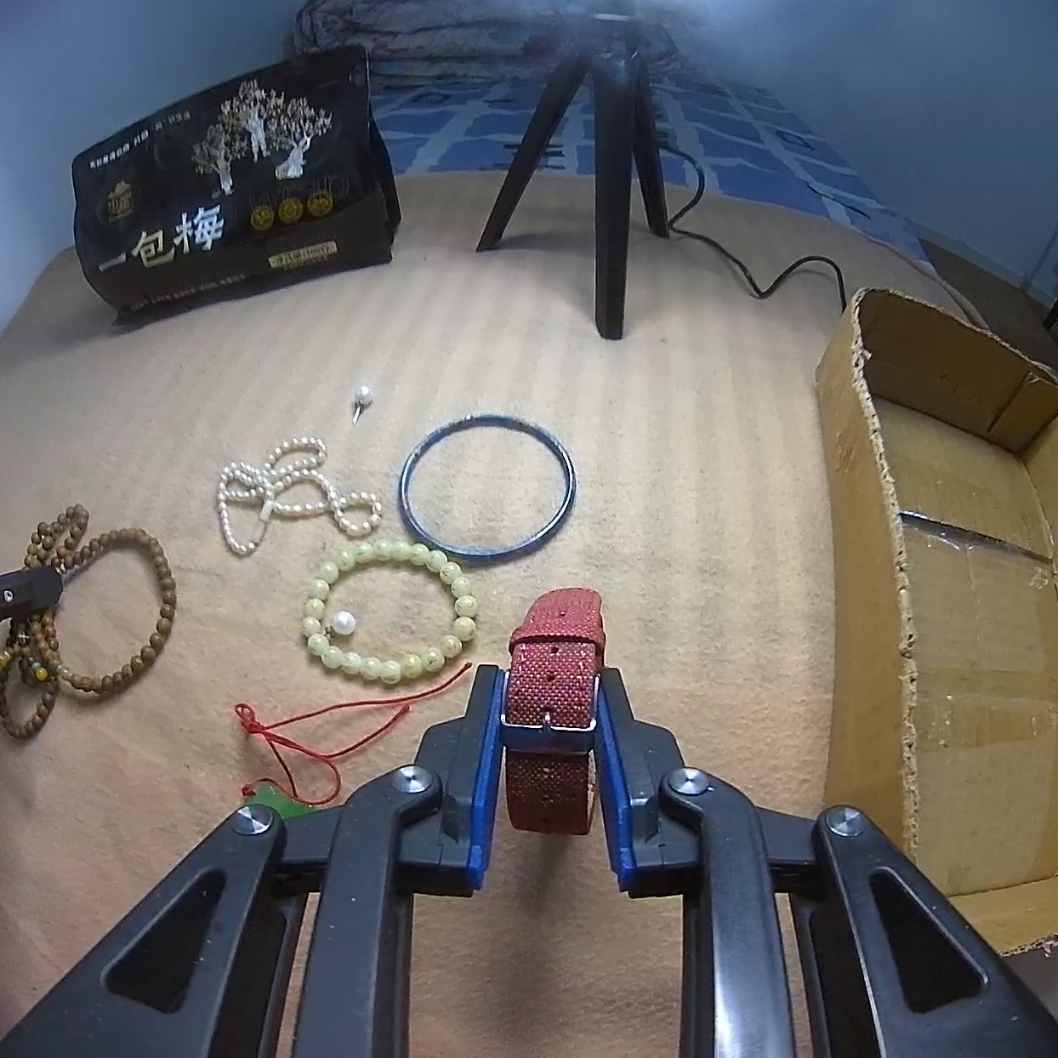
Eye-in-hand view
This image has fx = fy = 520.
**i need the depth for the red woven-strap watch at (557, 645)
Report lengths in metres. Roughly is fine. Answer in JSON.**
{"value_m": 0.11}

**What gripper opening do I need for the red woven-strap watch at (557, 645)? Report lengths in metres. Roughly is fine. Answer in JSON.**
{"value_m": 0.02}

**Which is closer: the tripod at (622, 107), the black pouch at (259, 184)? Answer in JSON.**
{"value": "tripod"}

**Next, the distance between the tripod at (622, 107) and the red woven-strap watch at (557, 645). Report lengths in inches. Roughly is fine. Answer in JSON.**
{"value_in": 10}

